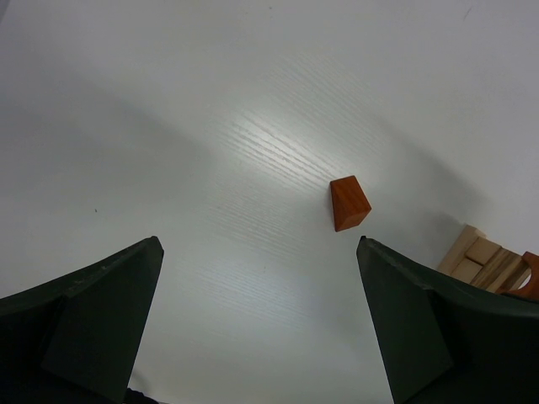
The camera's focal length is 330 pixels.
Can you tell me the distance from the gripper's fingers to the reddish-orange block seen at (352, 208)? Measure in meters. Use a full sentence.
Distance from the claw tips to the reddish-orange block seen at (352, 208) is estimated at 0.204 m.
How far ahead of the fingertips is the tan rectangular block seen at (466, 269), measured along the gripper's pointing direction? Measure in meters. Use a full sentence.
Along the tool axis, the tan rectangular block seen at (466, 269) sits beyond the tool tip by 0.112 m.
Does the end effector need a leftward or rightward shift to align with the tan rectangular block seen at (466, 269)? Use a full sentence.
To line up with the tan rectangular block seen at (466, 269), the gripper must shift right.
